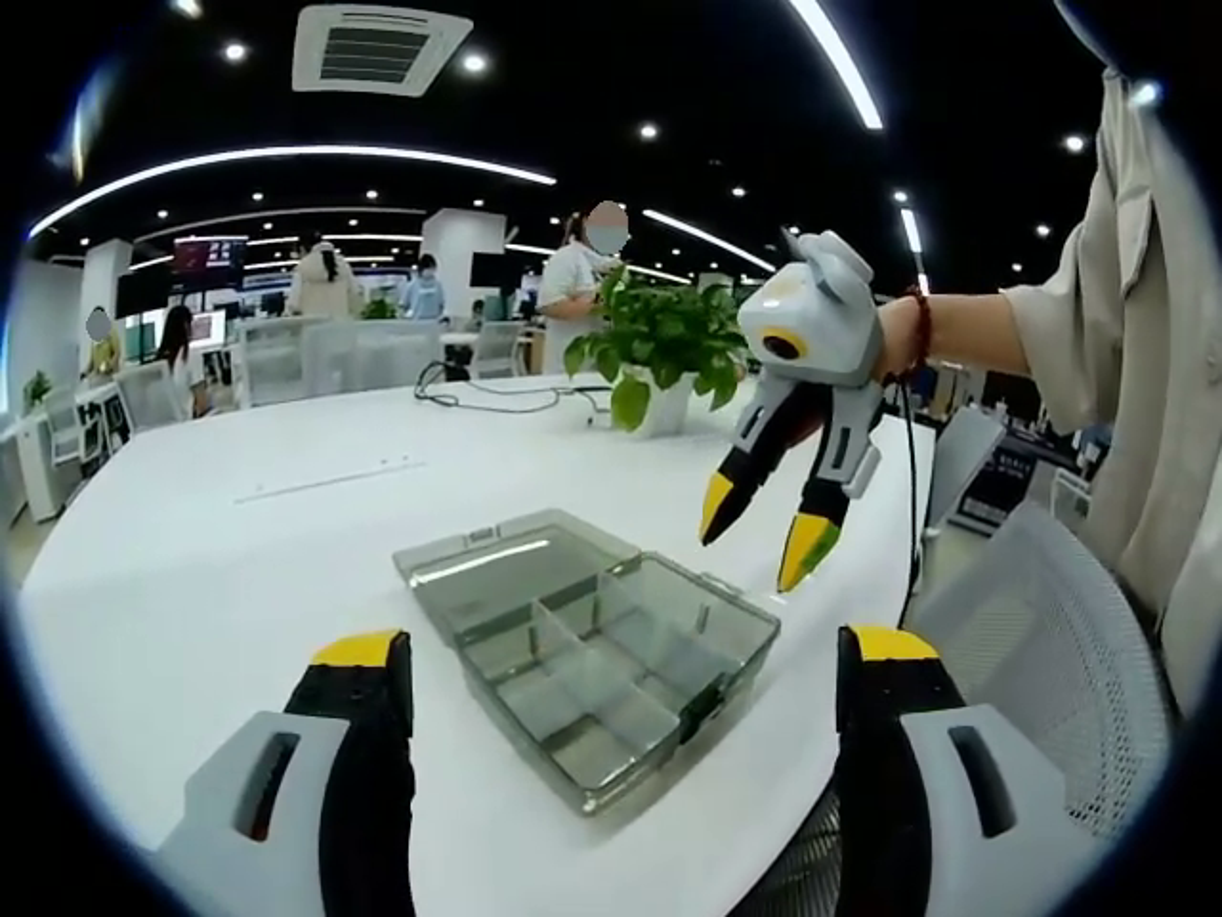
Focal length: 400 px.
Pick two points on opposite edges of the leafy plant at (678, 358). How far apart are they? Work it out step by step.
Real span ≈ 29.5 cm
Edges: (577, 339), (736, 369)
Span in the image = √((736 − 577)² + (369 − 339)²) = 162 px
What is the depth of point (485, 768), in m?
0.152
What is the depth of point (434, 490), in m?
0.451
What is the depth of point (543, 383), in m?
1.211
